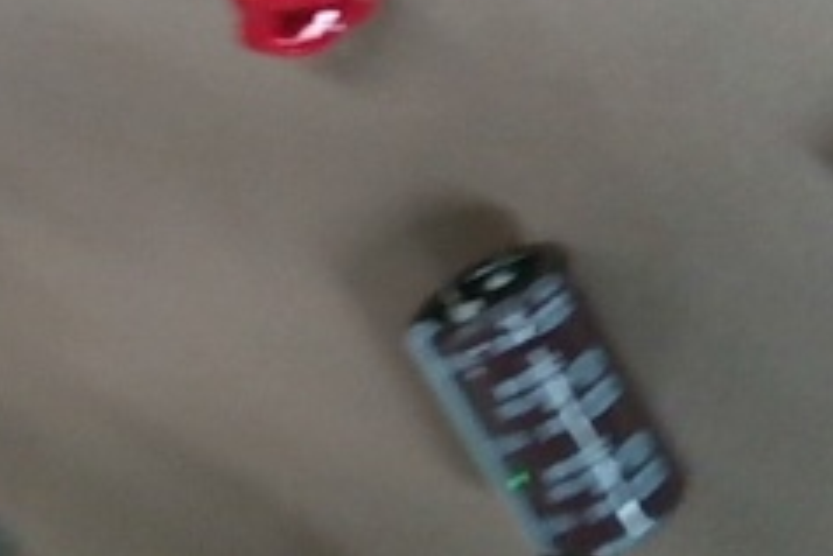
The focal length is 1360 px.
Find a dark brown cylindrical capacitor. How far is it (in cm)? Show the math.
Pixel: (516, 358)
Edge pixels: (470, 271), (622, 551)
Span in pixels = √((622 - 470)² + (551 - 271)²) = 319 px
Physical span ≈ 5.2 cm
Depth = focal length · physical span / span in pixels = 1360 · 5.2 / 319 = 22.2 cm
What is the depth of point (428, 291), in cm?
24.4
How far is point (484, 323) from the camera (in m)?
0.219
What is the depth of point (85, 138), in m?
0.242
